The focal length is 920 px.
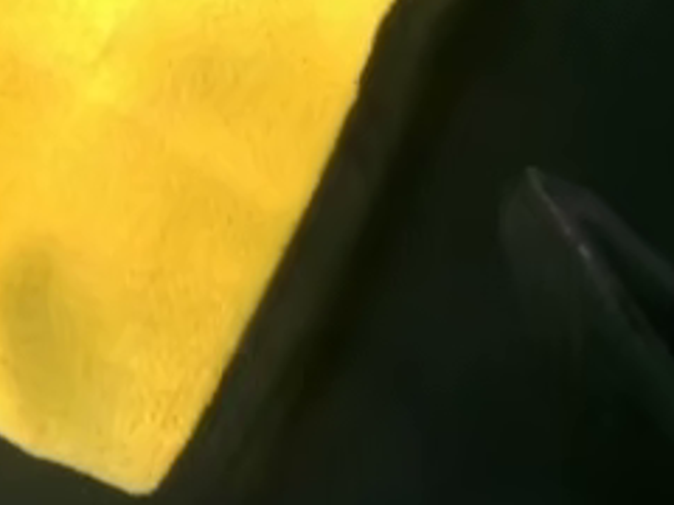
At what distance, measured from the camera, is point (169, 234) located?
168mm

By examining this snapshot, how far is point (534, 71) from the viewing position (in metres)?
0.185

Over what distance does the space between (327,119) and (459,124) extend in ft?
0.095

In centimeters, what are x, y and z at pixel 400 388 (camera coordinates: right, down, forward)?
(1.2, 2.7, 19.1)

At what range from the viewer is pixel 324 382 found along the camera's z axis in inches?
7.47

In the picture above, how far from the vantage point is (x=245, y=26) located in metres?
0.166

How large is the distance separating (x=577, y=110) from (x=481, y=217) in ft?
0.086

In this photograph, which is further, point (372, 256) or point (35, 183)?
point (372, 256)

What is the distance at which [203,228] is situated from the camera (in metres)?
0.168

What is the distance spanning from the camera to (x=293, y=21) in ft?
0.546

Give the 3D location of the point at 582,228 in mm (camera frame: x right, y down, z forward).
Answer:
(29, -3, 122)

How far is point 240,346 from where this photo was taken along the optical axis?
0.172 metres

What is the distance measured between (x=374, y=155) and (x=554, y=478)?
73 millimetres

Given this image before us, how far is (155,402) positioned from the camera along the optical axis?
0.546 feet

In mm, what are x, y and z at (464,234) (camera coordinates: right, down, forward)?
(24, -4, 188)

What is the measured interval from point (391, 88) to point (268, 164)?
0.099ft

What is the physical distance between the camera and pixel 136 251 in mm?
167

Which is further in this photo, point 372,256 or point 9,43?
point 372,256

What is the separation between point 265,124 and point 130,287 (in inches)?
1.53

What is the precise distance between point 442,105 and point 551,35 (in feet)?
0.077
